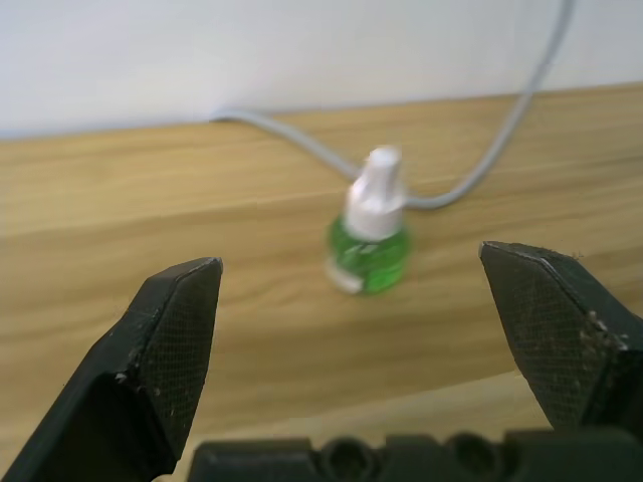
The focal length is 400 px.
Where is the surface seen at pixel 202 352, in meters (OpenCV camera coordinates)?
(-0.025, 0.024, 0.083)

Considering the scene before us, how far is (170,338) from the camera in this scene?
71 mm

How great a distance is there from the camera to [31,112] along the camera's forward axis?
28.1cm

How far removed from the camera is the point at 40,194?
0.819 feet

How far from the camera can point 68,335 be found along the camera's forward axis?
0.621 ft

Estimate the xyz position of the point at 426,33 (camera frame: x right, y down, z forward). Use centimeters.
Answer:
(8.1, -15.6, 29.7)

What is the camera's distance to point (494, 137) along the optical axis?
31.9cm

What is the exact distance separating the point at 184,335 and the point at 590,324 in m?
0.07

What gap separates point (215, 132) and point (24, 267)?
155 mm

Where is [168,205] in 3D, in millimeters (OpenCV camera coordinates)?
(-95, -22, 249)

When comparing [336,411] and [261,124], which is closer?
[336,411]

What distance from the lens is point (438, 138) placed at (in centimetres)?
32.0

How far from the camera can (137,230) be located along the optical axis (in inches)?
9.24

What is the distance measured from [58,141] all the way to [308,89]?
0.19 metres

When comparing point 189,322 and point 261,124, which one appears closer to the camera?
point 189,322

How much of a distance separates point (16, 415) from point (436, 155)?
0.957 feet

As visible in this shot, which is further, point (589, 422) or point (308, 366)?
point (308, 366)

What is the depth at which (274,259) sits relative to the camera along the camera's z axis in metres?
0.22

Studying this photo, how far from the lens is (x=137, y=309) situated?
0.07m

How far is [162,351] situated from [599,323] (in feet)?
0.24

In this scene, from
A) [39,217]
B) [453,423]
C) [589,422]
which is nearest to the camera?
[589,422]

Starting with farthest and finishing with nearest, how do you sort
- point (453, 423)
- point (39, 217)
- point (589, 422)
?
1. point (39, 217)
2. point (453, 423)
3. point (589, 422)
